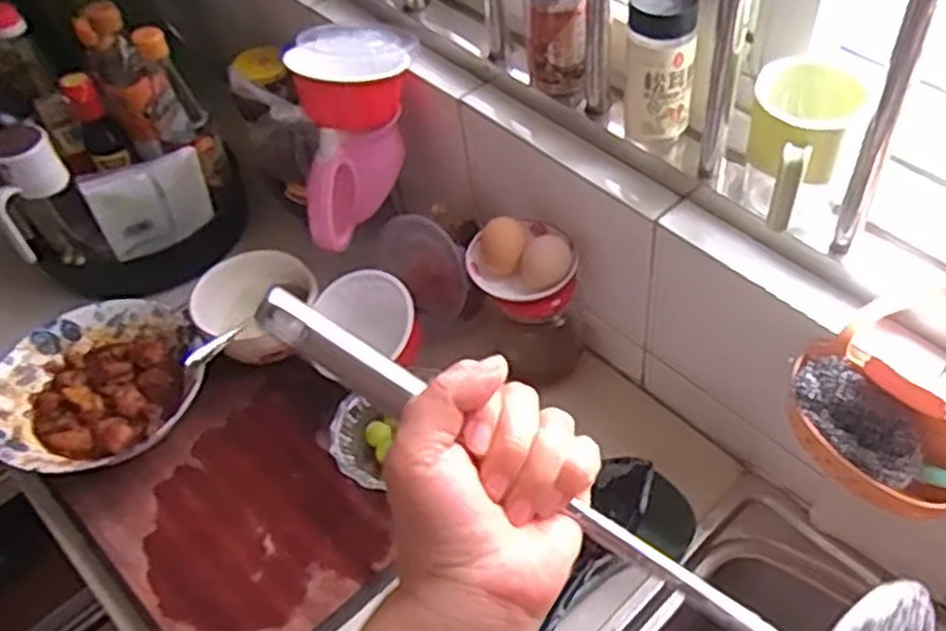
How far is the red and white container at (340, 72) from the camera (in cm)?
84.0
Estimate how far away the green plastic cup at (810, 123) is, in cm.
59.7
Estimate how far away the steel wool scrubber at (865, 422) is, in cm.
59.6
